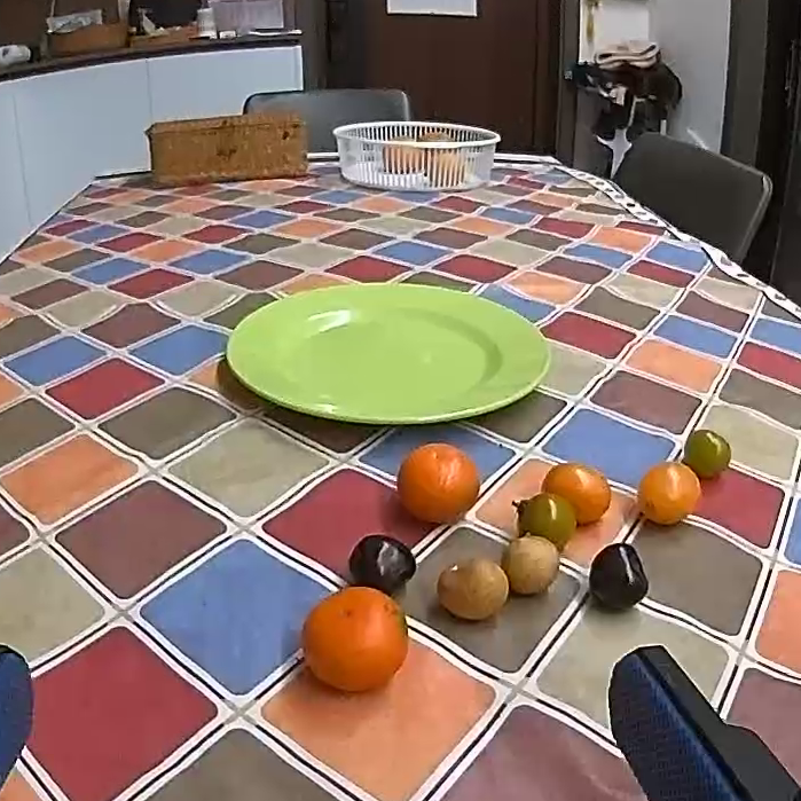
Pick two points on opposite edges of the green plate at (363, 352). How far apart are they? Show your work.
Actual span ≈ 21.7 cm
Opposite edges: (227, 354), (548, 354)
Span in the image = 548 − 227 = 321 px
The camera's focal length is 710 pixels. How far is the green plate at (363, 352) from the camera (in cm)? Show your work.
Depth = focal length × actual span / span in the image = 710 × 21.7 / 321 = 48.0 cm
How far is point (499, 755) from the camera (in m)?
0.23
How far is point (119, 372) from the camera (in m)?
0.49
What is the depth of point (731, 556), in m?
0.31
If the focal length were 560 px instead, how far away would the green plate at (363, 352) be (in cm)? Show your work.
Depth = focal length × actual span / span in the image = 560 × 21.7 / 321 = 37.9 cm
